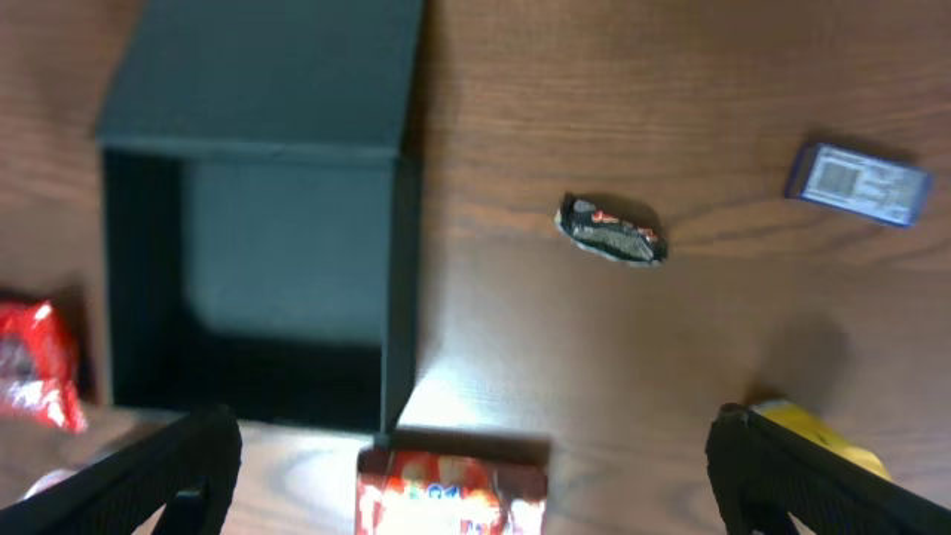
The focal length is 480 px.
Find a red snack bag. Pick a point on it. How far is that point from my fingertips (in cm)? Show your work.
Where the fingertips would meet: at (470, 442), depth ≈ 9.5 cm
Red snack bag: at (37, 347), depth ≈ 38.2 cm
Ahead = object depth - fingertip depth = 38.2 - 9.5 = 28.7 cm
Right of the fingertips ≈ -34.7 cm
Down from the fingertips ≈ 3.1 cm
Total distance = √(ahead² + right² + down²) = √(28.7² + (-34.7)² + 3.1²) = 45.1 cm
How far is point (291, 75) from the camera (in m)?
0.32
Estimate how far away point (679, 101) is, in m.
0.34
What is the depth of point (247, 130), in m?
0.30
